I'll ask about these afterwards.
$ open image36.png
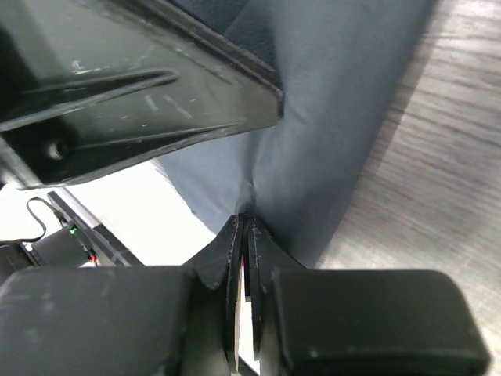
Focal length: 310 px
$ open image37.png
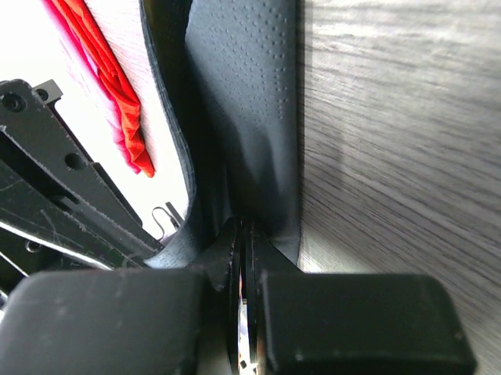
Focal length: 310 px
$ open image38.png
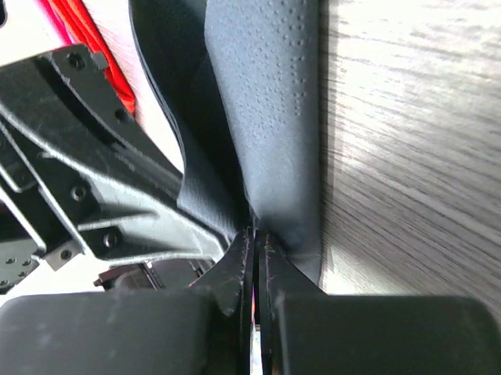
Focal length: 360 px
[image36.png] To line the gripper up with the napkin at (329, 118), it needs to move 28 millimetres to the right.
